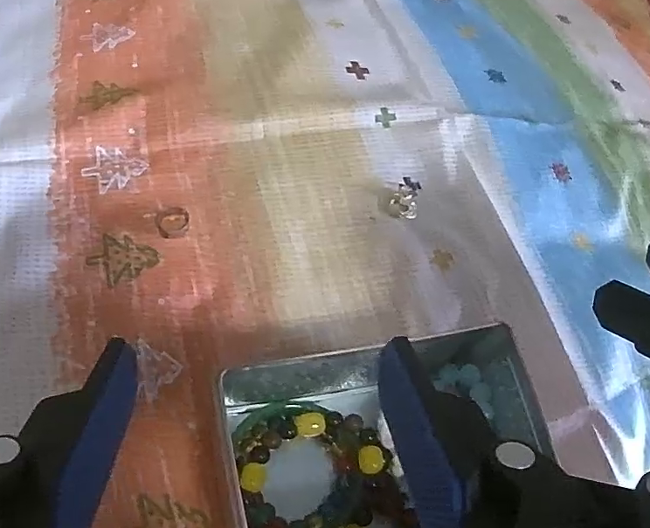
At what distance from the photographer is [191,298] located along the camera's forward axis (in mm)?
286

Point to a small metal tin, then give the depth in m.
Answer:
[299, 374], 0.232 m

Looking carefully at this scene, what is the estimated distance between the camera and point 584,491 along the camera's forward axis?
0.243 feet

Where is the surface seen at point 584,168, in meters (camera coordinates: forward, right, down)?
(0.415, 0.223, -0.076)

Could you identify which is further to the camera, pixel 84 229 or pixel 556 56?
pixel 556 56

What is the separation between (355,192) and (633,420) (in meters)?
0.246

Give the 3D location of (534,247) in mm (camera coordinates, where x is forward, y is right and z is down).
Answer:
(362, 149, -10)

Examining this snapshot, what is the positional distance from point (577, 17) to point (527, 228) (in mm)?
388

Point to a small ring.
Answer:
(174, 221)

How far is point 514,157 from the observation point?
0.393 metres

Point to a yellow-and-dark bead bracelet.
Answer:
(369, 459)

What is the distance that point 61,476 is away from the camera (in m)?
0.074

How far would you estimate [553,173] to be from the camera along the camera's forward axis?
39.8 cm

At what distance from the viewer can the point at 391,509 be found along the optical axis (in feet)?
0.818

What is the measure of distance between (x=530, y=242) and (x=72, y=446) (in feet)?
1.123

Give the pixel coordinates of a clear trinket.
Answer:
[403, 202]

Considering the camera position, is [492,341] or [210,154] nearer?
[492,341]

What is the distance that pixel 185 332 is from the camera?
0.276m

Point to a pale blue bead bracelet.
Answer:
(473, 386)

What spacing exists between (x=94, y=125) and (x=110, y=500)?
236mm

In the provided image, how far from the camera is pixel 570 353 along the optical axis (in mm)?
307
